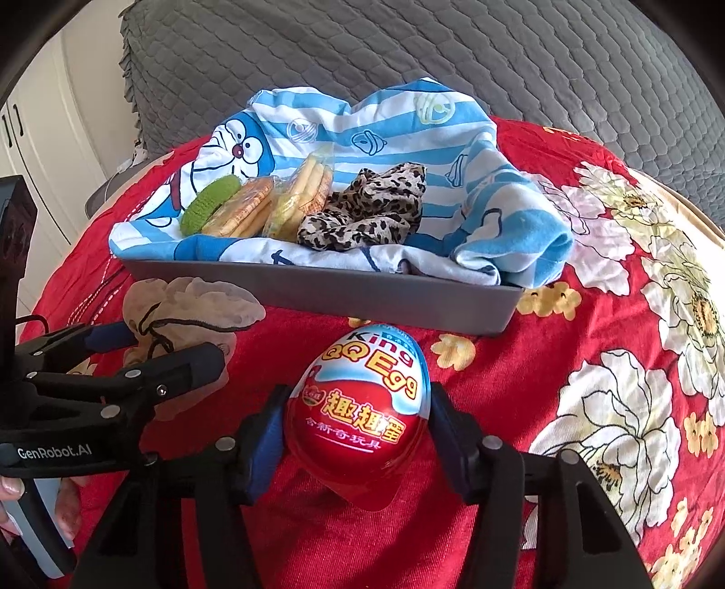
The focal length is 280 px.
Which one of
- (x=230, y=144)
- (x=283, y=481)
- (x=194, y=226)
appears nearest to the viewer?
(x=283, y=481)

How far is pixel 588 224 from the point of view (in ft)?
0.513

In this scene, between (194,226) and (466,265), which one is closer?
(466,265)

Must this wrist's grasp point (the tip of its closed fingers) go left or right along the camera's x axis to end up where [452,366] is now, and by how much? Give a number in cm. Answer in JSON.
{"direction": "right", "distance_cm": 4.2}

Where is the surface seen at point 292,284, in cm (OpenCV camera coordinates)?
(-3.4, -1.6, 13.6)

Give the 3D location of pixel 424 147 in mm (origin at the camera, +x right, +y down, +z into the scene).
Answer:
(63, -165, 231)

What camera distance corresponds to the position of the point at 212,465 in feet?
0.206

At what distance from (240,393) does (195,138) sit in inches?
27.56

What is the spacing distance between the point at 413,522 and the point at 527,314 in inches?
4.36

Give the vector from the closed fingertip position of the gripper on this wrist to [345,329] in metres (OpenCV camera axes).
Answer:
(-0.009, -0.030, 0.016)

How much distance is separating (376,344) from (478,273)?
4.6 cm

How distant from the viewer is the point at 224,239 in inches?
5.78

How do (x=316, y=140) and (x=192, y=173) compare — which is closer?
(x=192, y=173)

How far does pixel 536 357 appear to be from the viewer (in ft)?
0.361

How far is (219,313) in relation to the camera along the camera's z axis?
0.126 metres

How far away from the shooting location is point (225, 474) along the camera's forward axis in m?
0.061

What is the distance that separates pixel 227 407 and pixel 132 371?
5.7 cm

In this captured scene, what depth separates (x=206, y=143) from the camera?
0.760ft

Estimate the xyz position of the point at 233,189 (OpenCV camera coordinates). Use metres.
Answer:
(-0.106, -0.106, 0.197)

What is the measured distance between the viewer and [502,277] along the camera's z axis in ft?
0.326

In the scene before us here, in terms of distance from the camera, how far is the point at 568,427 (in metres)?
0.088

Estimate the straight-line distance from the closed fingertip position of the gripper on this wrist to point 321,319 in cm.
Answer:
4.7

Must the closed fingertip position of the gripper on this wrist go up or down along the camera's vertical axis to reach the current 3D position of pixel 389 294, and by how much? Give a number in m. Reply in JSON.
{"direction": "up", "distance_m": 0.047}

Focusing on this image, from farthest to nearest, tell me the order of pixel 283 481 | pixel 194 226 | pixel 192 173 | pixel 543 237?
pixel 192 173, pixel 194 226, pixel 283 481, pixel 543 237

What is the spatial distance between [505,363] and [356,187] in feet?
0.480

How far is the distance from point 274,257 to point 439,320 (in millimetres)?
87

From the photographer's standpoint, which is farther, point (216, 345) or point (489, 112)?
point (489, 112)
